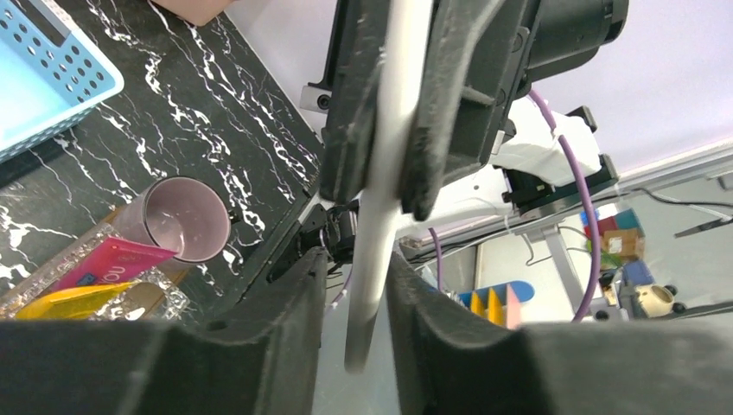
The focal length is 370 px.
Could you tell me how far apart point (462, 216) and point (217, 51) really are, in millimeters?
Between point (462, 216) and point (217, 51), the distance is 483 mm.
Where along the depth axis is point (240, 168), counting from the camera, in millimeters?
Point (240, 168) has a depth from the camera of 580 mm.
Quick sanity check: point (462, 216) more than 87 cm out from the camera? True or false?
false
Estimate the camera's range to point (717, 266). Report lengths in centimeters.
Along the camera's viewing axis, point (717, 266) is 249.3 cm out.
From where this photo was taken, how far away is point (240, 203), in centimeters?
Point (240, 203) appears at a camera distance of 55.7 cm.
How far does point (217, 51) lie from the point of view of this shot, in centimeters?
Looking through the camera, point (217, 51) is about 62.4 cm away.
